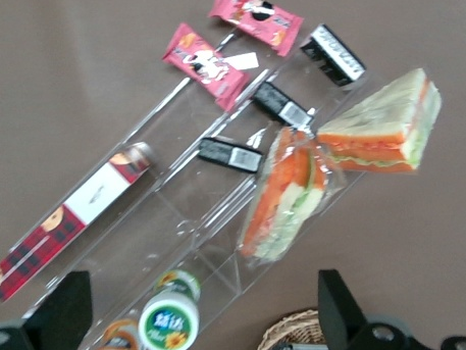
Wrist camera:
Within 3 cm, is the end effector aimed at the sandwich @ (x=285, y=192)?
no
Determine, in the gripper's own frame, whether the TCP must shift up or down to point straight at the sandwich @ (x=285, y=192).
down
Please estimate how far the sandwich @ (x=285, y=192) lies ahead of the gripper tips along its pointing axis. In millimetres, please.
203 mm
